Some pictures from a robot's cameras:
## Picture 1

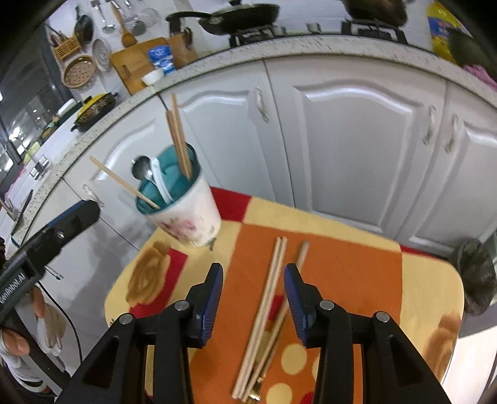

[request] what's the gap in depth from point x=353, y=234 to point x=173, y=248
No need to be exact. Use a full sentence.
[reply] Behind point x=353, y=234, at a greater camera distance, sits point x=173, y=248, by 8 centimeters.
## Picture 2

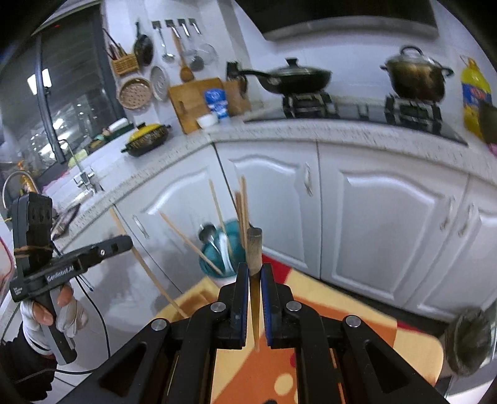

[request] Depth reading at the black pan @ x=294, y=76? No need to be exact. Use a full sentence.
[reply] In this image, the depth of the black pan @ x=294, y=76 is roughly 52 centimeters.
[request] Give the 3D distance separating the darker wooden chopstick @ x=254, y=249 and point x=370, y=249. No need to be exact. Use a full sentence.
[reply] The direct distance between the darker wooden chopstick @ x=254, y=249 and point x=370, y=249 works out to 61 centimeters.
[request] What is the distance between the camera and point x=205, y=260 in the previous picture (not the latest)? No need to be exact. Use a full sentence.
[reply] Seen from the camera, point x=205, y=260 in the previous picture (not the latest) lies at a depth of 30 centimeters.
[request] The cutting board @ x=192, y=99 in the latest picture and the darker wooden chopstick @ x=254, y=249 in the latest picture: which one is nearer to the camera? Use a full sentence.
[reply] Checking the cutting board @ x=192, y=99 in the latest picture against the darker wooden chopstick @ x=254, y=249 in the latest picture, the one with less depth is the darker wooden chopstick.
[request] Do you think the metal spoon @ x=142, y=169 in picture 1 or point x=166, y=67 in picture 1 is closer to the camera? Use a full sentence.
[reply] Between the metal spoon @ x=142, y=169 in picture 1 and point x=166, y=67 in picture 1, the one closer to the camera is the metal spoon @ x=142, y=169 in picture 1.
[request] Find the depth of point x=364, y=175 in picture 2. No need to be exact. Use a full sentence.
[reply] The image puts point x=364, y=175 in picture 2 at a depth of 44 centimeters.
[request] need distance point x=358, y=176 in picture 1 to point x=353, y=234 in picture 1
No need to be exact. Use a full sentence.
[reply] Point x=358, y=176 in picture 1 and point x=353, y=234 in picture 1 are 34 centimeters apart.
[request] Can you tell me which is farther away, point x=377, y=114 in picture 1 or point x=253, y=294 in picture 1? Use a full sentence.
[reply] Of point x=377, y=114 in picture 1 and point x=253, y=294 in picture 1, the one sitting further away is point x=377, y=114 in picture 1.
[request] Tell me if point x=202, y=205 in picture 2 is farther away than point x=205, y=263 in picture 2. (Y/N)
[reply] Y
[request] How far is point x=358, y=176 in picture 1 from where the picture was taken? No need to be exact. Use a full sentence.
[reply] The camera sees point x=358, y=176 in picture 1 at a depth of 50 centimeters.
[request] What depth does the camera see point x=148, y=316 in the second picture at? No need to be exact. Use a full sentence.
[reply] The camera is separated from point x=148, y=316 in the second picture by 70 centimeters.
